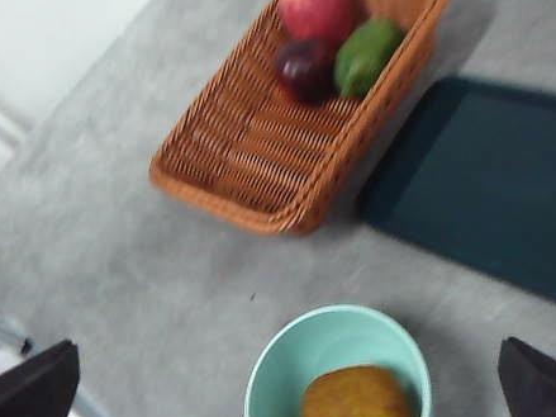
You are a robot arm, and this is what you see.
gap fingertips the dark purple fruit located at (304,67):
42.3 centimetres
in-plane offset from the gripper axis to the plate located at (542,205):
Right: 18.0 centimetres; down: 6.6 centimetres
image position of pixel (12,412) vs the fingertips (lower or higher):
Lower
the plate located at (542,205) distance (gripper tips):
33.8 centimetres
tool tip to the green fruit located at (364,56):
40.9 centimetres
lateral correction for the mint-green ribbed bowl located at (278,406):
Left: 0.8 centimetres
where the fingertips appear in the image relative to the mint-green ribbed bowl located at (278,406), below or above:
Above
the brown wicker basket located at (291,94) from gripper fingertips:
44.0 centimetres
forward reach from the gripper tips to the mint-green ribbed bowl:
21.0 centimetres
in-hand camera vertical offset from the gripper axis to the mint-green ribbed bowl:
Down: 18.5 centimetres
